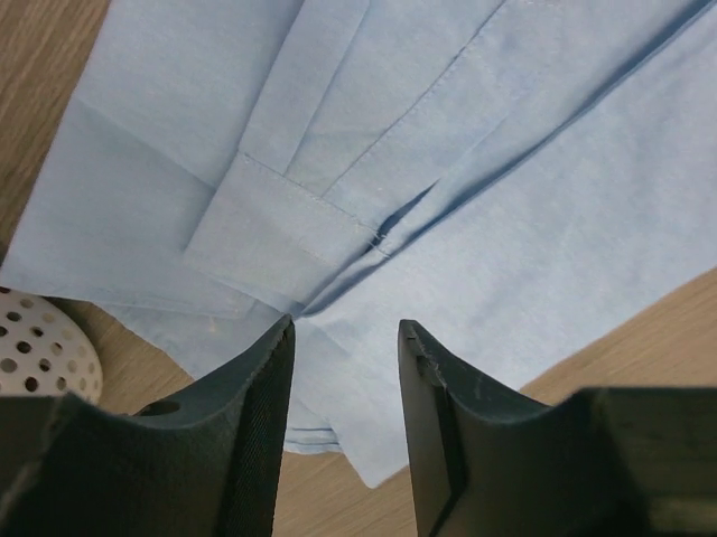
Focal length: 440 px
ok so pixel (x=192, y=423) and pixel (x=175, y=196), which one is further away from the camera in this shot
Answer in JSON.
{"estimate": "pixel (x=175, y=196)"}
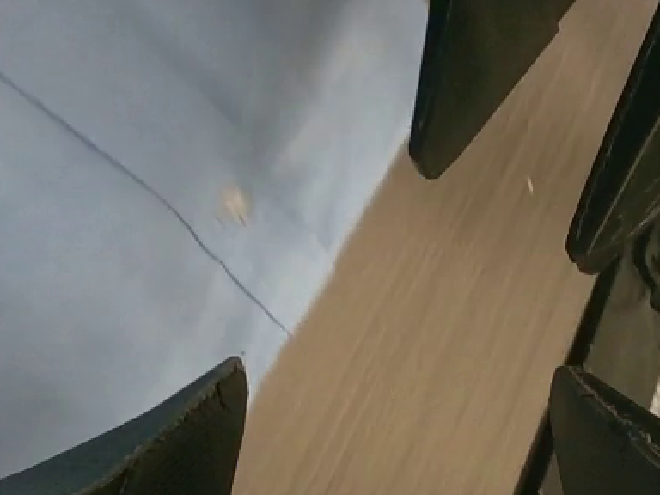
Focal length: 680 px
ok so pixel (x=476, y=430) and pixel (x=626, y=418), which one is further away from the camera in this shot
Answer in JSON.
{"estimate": "pixel (x=476, y=430)"}
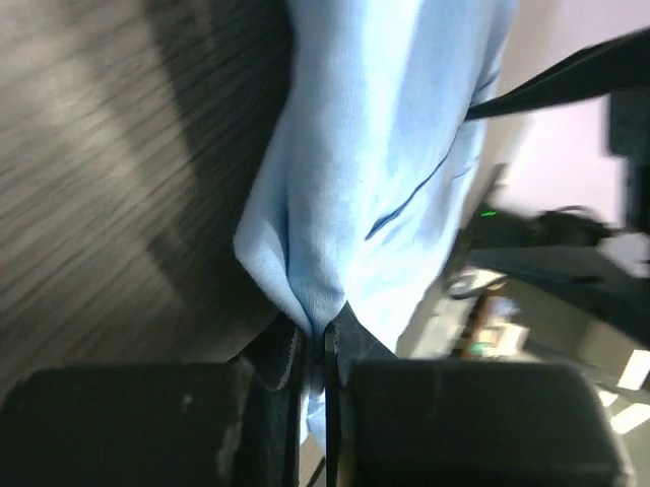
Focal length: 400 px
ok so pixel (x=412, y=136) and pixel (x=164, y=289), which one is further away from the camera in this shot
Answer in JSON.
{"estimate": "pixel (x=412, y=136)"}
